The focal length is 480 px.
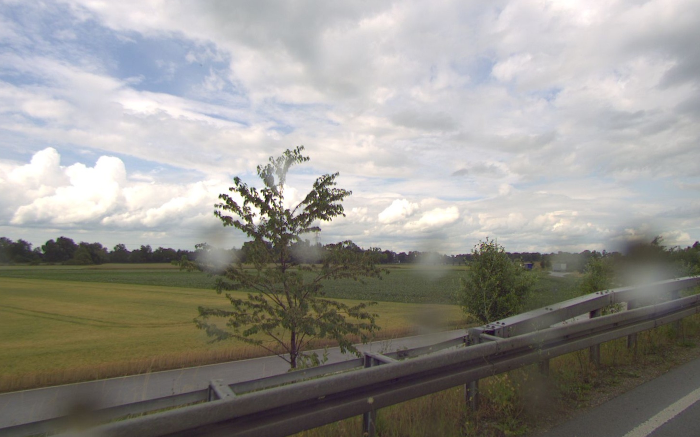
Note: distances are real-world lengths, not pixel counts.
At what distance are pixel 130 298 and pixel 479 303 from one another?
45694mm

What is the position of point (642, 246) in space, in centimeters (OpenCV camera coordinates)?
(2110, 201, 3515)

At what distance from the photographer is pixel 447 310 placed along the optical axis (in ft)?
143

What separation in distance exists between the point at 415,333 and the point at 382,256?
22.9 metres

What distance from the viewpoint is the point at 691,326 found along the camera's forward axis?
29.7ft

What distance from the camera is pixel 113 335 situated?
2754 cm

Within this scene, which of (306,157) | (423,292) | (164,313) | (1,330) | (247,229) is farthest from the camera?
(423,292)

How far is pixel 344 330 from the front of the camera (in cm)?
3141

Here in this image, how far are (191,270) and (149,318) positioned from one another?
2508 cm

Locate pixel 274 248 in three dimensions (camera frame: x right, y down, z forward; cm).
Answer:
(-225, 85, 1398)

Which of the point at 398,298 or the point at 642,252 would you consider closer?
the point at 642,252

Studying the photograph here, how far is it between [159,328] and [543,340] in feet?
81.9

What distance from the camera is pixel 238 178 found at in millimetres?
12669

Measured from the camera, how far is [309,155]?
40.2ft

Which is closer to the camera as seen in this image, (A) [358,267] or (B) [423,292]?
(A) [358,267]

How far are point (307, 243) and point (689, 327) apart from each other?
27.3ft

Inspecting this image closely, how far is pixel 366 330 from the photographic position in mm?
32030

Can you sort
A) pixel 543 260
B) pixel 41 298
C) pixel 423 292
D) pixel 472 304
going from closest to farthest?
pixel 472 304, pixel 543 260, pixel 41 298, pixel 423 292

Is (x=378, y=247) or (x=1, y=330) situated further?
(x=1, y=330)

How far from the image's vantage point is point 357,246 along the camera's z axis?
1298cm

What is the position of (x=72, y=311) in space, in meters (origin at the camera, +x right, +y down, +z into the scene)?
(-24.56, 7.94, 40.89)

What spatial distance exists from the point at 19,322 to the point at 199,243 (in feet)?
94.6

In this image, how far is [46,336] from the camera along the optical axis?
88.3ft
